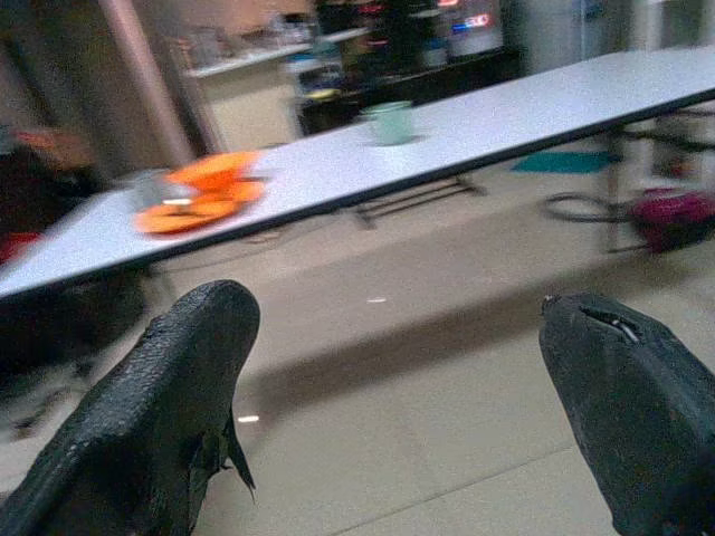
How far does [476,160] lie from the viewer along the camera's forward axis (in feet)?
2.45

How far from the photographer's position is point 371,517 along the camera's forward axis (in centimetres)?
94.5

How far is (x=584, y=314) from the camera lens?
8.2cm

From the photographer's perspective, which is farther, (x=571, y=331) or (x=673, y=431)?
(x=571, y=331)

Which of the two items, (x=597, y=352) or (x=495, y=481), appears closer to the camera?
(x=597, y=352)

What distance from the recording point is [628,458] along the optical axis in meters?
0.07

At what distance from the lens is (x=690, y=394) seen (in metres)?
0.06

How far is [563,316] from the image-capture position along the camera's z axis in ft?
0.29

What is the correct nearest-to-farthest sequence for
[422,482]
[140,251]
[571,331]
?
[571,331], [140,251], [422,482]

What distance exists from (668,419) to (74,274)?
0.80 metres

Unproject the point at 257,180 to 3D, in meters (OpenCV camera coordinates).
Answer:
(-0.218, -0.177, 0.965)

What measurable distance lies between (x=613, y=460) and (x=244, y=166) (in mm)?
902

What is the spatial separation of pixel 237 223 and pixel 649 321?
694mm

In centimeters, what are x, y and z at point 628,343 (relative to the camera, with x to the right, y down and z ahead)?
(4.1, 1.2, 7.1)

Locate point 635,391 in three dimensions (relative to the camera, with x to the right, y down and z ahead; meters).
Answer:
(0.043, 0.020, 0.071)

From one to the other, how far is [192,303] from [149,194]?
88.2 cm

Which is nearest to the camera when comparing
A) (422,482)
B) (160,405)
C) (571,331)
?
(160,405)

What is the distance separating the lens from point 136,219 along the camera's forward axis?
89.2cm

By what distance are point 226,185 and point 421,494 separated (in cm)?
75.0

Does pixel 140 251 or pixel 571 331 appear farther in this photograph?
pixel 140 251

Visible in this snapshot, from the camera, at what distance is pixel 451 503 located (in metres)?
0.93

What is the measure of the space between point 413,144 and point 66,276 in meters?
0.65

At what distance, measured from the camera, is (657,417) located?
6.7 centimetres
